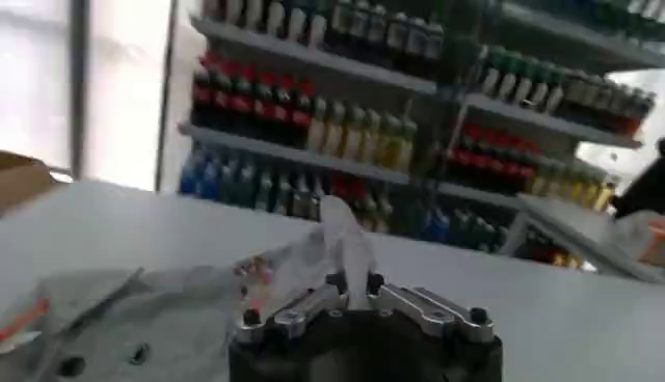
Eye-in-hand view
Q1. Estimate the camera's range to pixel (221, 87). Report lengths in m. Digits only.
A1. 1.19

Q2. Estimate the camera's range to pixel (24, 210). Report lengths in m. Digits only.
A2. 0.40

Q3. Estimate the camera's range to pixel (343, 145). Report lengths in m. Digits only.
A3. 1.31

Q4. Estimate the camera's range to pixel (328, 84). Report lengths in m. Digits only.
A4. 1.53

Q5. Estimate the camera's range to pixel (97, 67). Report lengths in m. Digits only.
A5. 1.69

